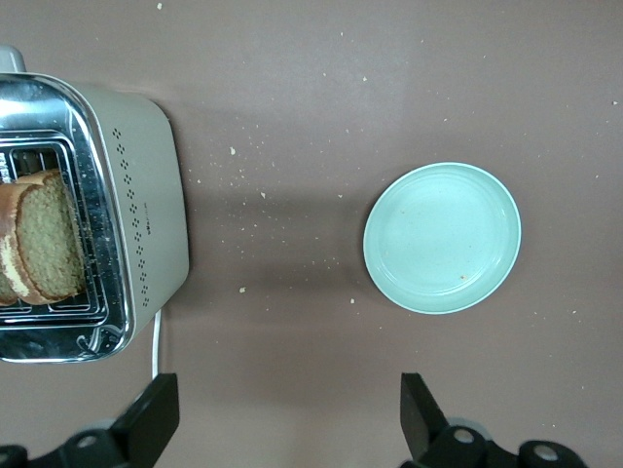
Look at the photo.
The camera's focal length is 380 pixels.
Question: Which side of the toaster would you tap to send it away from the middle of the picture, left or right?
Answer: right

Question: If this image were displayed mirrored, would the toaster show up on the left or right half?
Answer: right

